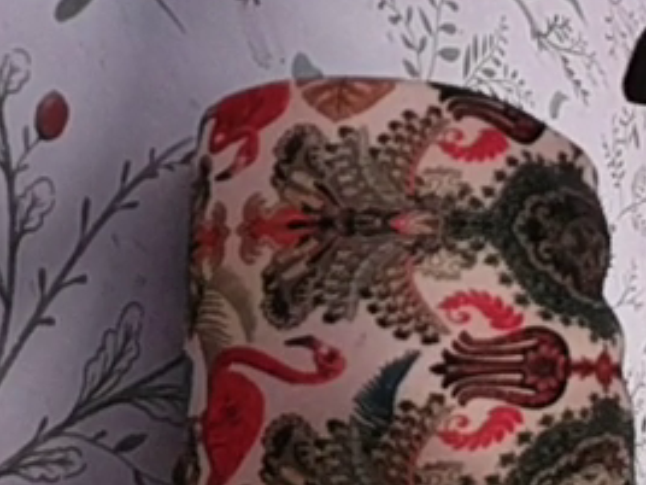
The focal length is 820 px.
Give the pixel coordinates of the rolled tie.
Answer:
(406, 339)

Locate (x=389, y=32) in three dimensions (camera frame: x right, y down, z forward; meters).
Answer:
(0.017, -0.052, 0.198)

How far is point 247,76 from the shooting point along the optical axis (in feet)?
0.506

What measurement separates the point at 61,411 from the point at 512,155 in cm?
7.2

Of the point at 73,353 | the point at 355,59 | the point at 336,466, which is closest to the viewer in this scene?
the point at 336,466

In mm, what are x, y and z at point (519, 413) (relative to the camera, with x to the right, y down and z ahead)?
(24, 21, 99)

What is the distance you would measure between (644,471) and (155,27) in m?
0.270

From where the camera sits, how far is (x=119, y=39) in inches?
5.13

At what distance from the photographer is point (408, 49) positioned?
0.668 ft

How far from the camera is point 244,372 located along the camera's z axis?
105 millimetres

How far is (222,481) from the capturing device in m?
0.104

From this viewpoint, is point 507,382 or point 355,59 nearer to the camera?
point 507,382

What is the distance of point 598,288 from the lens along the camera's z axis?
0.116 meters

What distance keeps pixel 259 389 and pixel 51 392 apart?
0.105 ft

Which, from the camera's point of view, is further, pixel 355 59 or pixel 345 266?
pixel 355 59

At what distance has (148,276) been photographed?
12.9cm

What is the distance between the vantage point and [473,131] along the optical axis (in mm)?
107

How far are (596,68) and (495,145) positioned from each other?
0.249 m
